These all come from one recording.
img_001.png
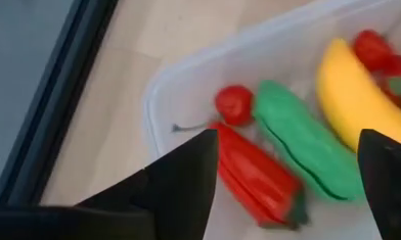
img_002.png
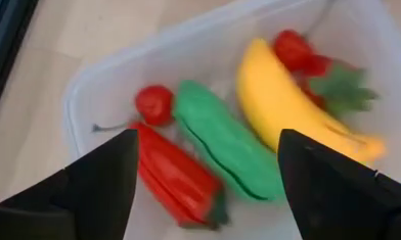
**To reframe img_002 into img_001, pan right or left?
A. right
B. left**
B

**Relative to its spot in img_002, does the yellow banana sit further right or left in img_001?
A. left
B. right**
B

